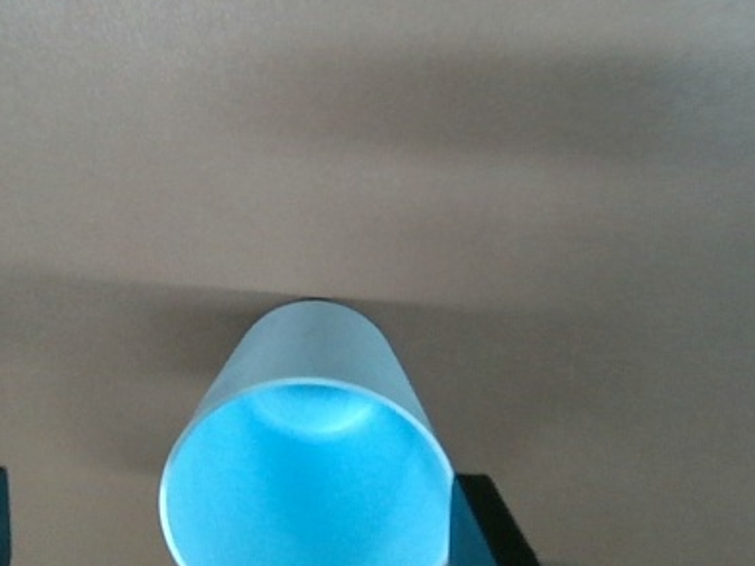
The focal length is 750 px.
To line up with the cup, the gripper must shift right.
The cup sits 23.6 centimeters from the camera.
